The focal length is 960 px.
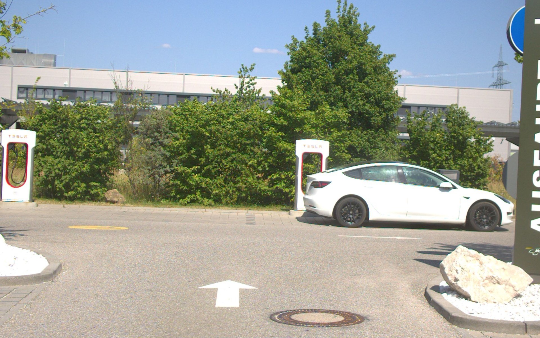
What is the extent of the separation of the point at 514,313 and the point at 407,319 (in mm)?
953

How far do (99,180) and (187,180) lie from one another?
2373 millimetres

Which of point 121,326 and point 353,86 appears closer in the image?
point 121,326

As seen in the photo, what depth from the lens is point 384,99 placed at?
2754cm

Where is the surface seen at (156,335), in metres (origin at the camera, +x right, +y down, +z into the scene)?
(-0.85, 1.29, 7.35)

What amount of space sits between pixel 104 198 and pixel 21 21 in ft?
48.3

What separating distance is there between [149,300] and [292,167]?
16931 mm

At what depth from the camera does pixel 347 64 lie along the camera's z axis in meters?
27.9

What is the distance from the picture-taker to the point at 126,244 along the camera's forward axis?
13.1 metres

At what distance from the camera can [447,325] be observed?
7.81 meters

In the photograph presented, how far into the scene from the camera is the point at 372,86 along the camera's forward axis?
90.5 ft

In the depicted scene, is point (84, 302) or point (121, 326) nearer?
point (121, 326)

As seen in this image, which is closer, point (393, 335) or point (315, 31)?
point (393, 335)

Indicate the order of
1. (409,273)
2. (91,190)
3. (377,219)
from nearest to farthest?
(409,273) < (377,219) < (91,190)

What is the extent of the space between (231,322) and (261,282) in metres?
1.98

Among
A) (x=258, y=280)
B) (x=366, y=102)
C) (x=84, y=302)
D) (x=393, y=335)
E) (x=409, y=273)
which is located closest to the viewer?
(x=393, y=335)

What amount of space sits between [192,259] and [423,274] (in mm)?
2807

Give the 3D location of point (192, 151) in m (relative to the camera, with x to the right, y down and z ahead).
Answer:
(-1.95, -0.36, 24.88)

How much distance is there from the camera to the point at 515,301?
8511mm

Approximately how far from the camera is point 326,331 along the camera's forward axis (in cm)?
749

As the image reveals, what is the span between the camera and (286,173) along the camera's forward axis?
25.1 meters

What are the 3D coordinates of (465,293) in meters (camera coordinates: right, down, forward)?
(1.76, 1.13, 8.58)

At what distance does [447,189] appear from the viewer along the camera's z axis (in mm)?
20647
